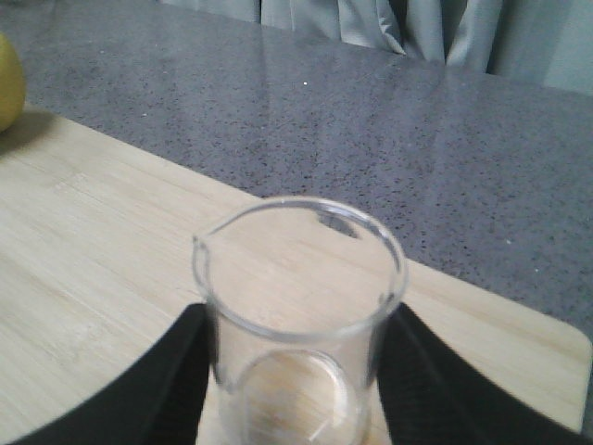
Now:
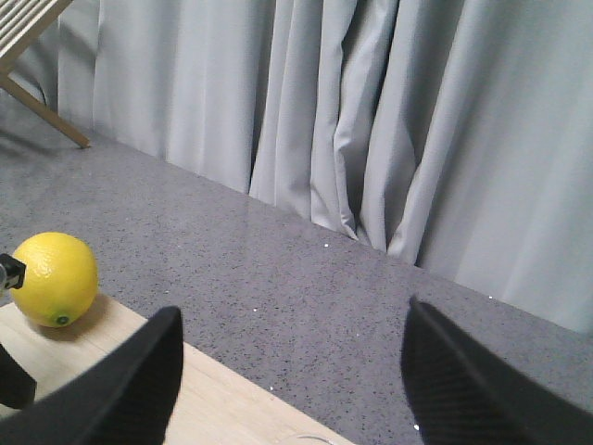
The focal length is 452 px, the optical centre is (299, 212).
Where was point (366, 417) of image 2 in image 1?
[427, 233]
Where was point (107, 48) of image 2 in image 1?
out of view
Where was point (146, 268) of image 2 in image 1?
[120, 94]
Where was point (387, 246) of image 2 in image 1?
[446, 54]
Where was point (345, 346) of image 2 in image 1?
[391, 157]
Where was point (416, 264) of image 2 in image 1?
[488, 71]
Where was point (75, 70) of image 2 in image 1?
out of view
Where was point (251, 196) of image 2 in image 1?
[263, 24]
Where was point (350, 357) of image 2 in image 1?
[400, 168]
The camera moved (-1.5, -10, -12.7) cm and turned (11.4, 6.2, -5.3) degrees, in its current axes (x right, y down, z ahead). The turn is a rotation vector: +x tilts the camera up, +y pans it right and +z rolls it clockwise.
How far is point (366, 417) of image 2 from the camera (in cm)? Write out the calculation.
Same point in image 1: (427, 233)
Lens distortion: small
With the camera's turn undone = (427, 233) rotated by (-11.4, -6.2, 5.3) degrees = (372, 333)
Parallax in y = 333 − 417 = -84 px
Pixels from centre = 333 − 212 = 121 px
Depth = (focal length × move down − pixels from centre × move ahead) / parallax = (452 × (-10) − 121 × (-12.7)) / (-84) = (-4520 − (-1536.7)) / (-84) = -2983.3 / (-84) = 35.5 cm
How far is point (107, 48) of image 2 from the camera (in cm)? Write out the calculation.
Same point in image 1: out of view, so can't triangulate
Depth by eye ≈ 79.8 cm
